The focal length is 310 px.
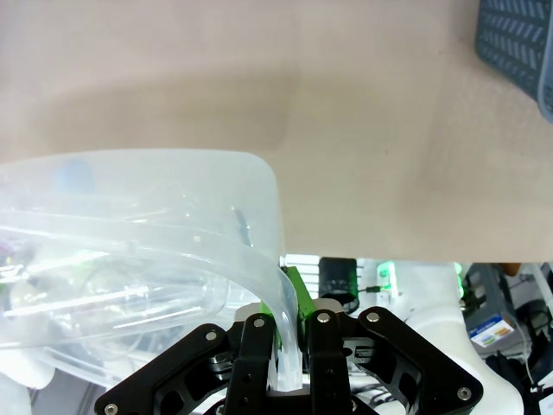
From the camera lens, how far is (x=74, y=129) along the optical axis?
0.332m

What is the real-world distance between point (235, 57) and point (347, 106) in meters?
0.118

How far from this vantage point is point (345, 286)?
22.75 inches

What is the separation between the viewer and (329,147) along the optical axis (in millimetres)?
318

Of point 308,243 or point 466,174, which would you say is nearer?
point 466,174

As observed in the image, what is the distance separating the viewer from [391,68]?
10.16 inches

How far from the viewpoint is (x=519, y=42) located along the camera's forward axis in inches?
6.02

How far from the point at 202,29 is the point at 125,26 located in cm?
8.5

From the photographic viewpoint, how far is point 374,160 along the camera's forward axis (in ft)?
1.052

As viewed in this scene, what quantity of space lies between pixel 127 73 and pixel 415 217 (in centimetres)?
37.1

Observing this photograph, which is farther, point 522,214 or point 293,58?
point 522,214

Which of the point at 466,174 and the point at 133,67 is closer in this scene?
the point at 133,67

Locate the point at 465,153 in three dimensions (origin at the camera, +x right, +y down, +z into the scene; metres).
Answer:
(0.208, -0.067, 0.299)

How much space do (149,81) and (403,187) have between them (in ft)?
0.987

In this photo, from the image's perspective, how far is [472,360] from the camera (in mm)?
370

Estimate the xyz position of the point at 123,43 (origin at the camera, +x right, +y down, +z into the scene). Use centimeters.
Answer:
(-15.9, -17.6, 26.3)

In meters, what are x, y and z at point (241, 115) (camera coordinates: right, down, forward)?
(-0.036, -0.101, 0.307)

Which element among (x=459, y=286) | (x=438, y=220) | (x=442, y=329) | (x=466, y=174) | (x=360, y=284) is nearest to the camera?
(x=466, y=174)

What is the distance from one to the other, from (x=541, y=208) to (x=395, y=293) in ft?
0.979

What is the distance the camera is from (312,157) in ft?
1.077

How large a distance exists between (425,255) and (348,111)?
235 millimetres

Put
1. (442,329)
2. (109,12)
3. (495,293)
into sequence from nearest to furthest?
(109,12) < (442,329) < (495,293)

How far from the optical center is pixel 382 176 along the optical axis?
332 millimetres
